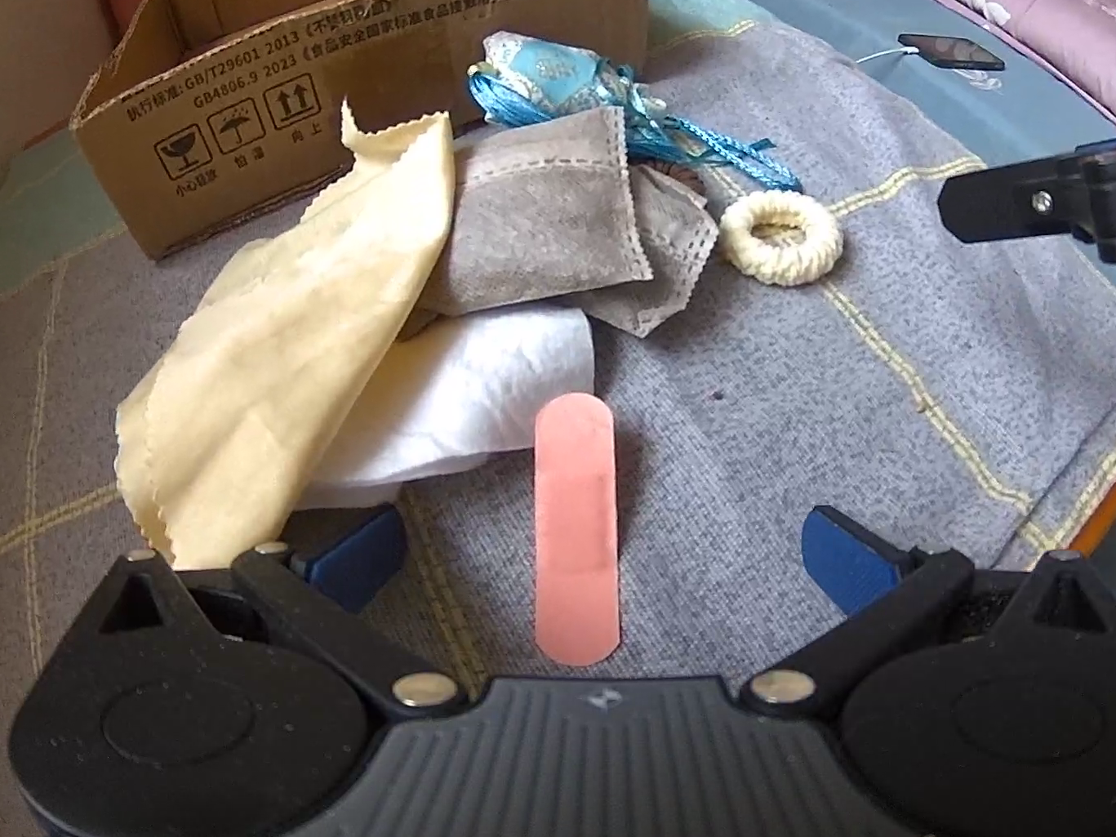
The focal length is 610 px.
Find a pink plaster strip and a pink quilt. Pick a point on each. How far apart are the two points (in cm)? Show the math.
Pink plaster strip: pixel (576, 529), depth ~ 14.3 cm
Pink quilt: pixel (1060, 6), depth ~ 56.7 cm
Gap in the image plane ~ 86.4 cm
Depth gap = 56.7 - 14.3 = 42.4 cm
Straight-line distance = sqrt(gap in the image plane**2 + depth gap**2) = sqrt(86.4**2 + 42.4**2) = 96.2 cm
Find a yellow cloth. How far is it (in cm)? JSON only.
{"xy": [285, 341], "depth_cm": 13.5}
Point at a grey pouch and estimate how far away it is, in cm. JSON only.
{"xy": [546, 219], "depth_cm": 16.3}
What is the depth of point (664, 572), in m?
0.142
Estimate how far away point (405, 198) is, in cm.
17.1
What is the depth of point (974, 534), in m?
0.144
